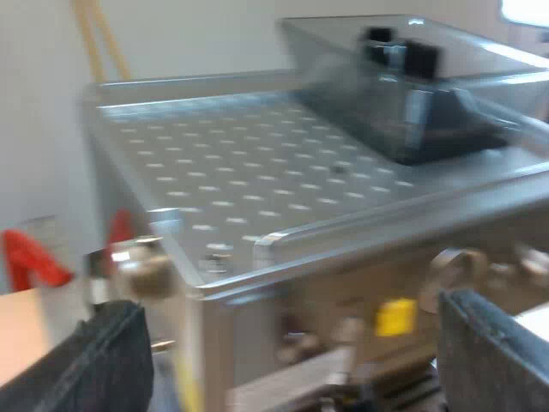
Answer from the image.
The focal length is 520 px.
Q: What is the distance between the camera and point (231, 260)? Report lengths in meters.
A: 0.226 m
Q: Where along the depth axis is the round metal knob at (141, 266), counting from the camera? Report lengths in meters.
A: 0.268 m
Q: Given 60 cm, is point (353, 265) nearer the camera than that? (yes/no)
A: Yes
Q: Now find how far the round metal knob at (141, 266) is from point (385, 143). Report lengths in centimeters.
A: 17.1 cm
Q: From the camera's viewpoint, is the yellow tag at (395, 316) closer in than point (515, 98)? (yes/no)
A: Yes
